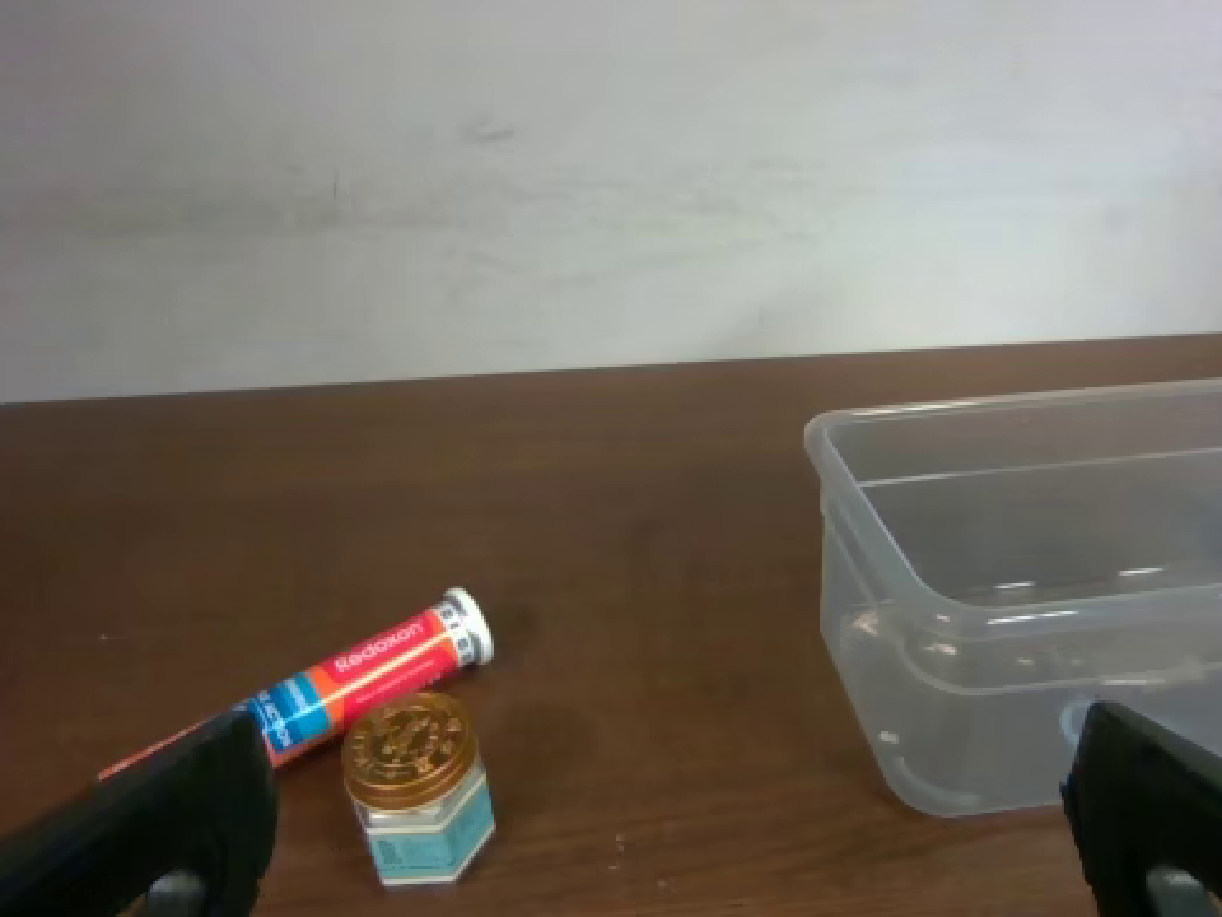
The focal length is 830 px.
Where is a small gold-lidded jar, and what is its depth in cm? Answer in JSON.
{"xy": [413, 773], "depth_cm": 24.3}
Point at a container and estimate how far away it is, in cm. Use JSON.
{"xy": [1080, 536], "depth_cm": 37.5}
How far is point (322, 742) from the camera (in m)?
0.31
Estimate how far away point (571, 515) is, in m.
0.45
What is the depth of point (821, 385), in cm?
59.0
